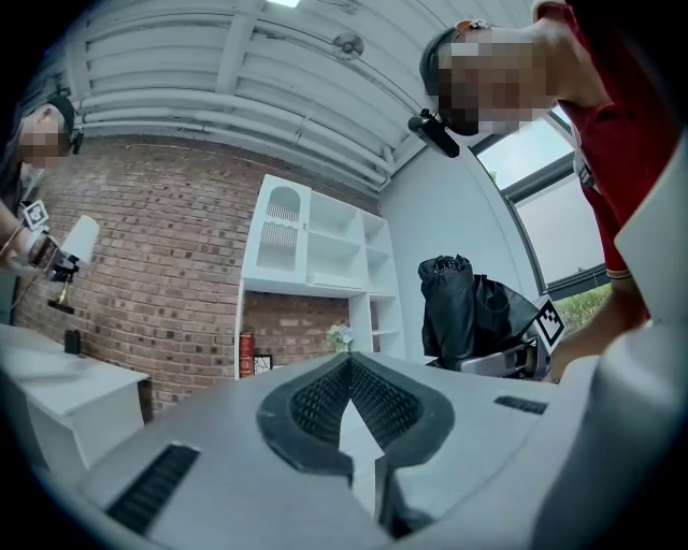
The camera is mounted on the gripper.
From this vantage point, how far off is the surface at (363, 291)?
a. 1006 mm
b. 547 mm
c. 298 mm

a

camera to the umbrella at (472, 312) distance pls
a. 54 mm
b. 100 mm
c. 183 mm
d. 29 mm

c

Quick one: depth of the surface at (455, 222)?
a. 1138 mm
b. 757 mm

a

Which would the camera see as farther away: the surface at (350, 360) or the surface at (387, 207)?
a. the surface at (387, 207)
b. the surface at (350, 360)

a

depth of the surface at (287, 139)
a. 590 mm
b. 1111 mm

b

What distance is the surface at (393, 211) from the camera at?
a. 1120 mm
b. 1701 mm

b

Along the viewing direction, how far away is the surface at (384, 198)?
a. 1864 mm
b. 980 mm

a

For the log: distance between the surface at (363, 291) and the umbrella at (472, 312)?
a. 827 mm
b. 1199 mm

a

